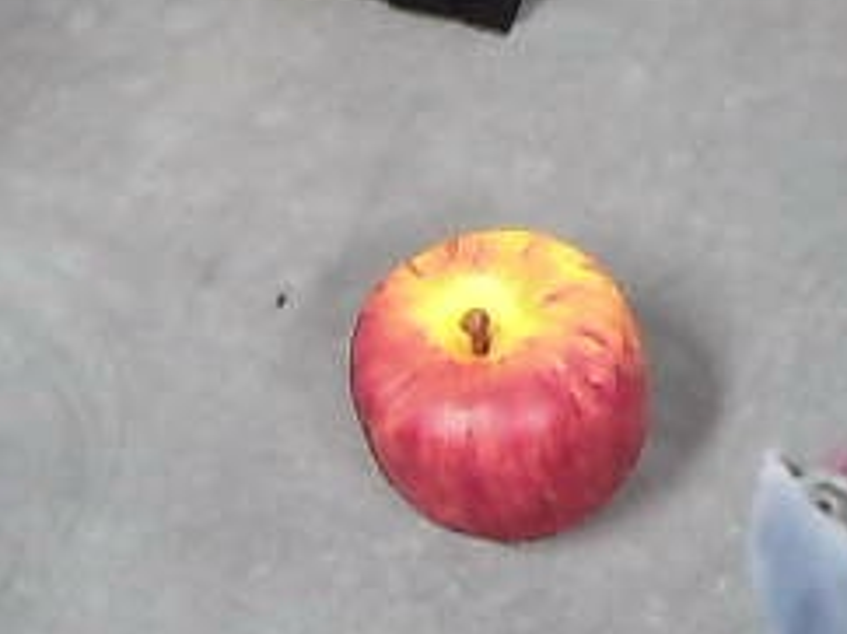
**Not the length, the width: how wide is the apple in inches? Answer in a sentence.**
The breadth of the apple is about 2.7 in.

